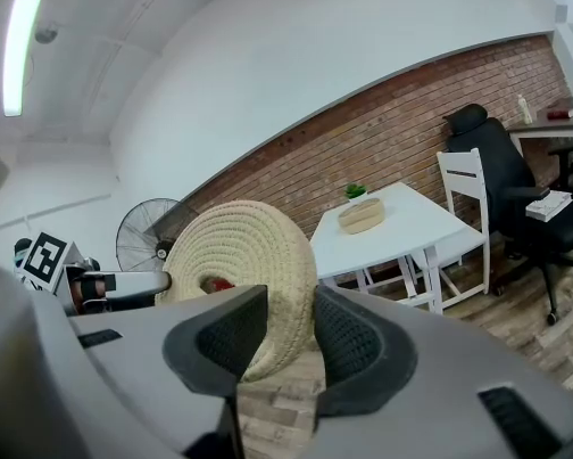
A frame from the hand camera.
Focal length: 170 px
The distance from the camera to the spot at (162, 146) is 1.463 m.
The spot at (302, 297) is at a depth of 0.114 m.
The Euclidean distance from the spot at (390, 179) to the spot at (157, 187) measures 2.337 m.
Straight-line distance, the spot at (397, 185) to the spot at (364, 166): 0.264 m.
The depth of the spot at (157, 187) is 1.697 m.
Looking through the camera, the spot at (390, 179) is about 1.077 m away.
